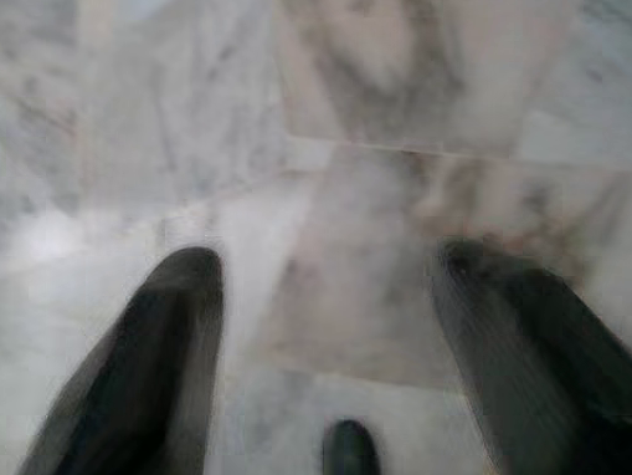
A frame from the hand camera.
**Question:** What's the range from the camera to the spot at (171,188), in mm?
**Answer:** About 727 millimetres.

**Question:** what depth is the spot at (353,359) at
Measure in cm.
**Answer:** The camera is 67.7 centimetres from the spot at (353,359).

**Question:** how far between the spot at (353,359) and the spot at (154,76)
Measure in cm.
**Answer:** Close to 51.4 centimetres.

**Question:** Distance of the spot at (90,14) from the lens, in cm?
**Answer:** Looks like 80.5 centimetres.

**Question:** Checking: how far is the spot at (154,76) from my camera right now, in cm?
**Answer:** Estimated at 76.3 centimetres.

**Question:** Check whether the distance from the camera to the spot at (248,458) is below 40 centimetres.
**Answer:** no

